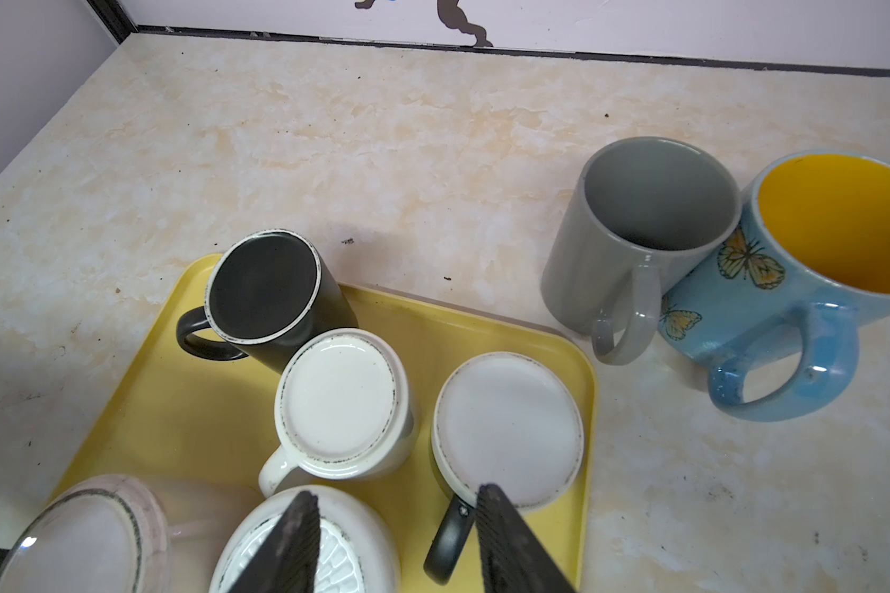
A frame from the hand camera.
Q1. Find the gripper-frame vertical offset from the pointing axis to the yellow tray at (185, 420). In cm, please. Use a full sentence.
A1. The up/down offset of the yellow tray at (185, 420) from the tool axis, in the gripper frame, is 13.2 cm down.

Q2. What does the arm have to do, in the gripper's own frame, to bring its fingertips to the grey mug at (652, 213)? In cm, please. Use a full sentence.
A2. Using the gripper's own axes, the move from the fingertips to the grey mug at (652, 213) is 18.3 cm right, 2.7 cm up and 18.5 cm forward.

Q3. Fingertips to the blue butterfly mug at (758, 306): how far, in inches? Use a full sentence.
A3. The gap between the jaw tips and the blue butterfly mug at (758, 306) is about 9.0 in.

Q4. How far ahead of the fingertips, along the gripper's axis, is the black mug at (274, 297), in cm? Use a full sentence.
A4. Moving straight along its axis, the tool tip reaches the level of the black mug at (274, 297) after 14.4 cm.

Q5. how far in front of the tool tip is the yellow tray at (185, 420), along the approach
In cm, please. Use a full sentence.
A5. Depth-wise, along the approach, the yellow tray at (185, 420) lies in front of the fingers by 16.7 cm.

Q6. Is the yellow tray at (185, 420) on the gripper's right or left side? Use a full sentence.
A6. With respect to the fingers, the yellow tray at (185, 420) is located on the left.

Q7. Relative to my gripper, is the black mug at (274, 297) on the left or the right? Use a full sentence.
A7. Relative to the end effector, the black mug at (274, 297) falls on the left.

